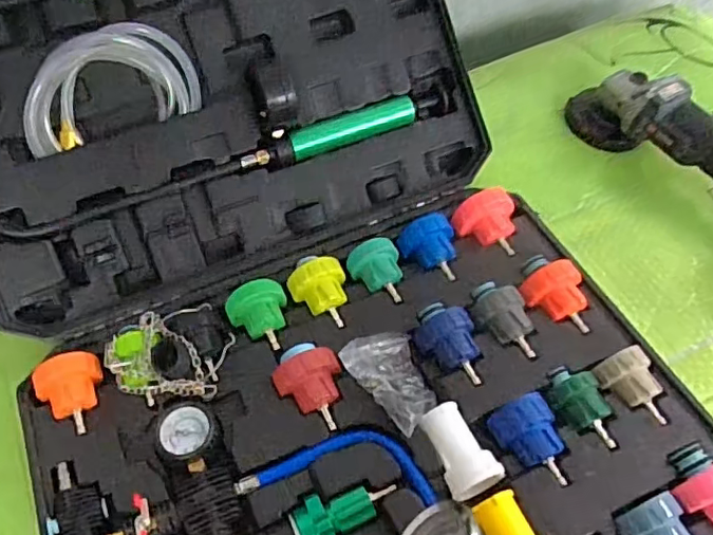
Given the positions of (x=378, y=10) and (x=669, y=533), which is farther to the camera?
(x=378, y=10)

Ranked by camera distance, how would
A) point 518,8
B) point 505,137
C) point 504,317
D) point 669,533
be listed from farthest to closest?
point 518,8
point 505,137
point 504,317
point 669,533

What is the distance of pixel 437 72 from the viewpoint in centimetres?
71.4

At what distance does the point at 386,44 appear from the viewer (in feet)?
2.282

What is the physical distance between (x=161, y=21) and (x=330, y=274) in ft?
1.059

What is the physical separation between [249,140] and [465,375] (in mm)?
332

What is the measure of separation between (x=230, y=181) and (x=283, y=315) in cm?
16.2

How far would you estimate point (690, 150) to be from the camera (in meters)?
0.753

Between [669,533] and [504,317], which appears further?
[504,317]

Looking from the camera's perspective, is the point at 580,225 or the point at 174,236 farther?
the point at 580,225

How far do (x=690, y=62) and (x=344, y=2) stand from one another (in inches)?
19.71

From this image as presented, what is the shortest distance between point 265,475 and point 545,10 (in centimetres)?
94.5

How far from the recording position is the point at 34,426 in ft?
1.773

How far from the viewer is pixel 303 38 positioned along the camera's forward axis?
0.669 meters

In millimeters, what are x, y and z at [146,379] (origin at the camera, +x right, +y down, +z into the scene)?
(-198, 105, 563)

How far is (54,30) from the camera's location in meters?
0.597

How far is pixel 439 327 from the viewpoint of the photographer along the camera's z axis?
23.50 inches

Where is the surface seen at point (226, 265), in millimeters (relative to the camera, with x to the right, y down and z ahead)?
(-140, -2, 648)

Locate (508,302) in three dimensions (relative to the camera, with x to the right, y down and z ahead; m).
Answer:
(0.146, 0.034, 0.602)

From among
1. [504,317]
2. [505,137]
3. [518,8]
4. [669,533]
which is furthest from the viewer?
[518,8]

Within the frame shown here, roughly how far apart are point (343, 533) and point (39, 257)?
39.6 cm

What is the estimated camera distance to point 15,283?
0.586m

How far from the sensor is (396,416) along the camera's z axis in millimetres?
539
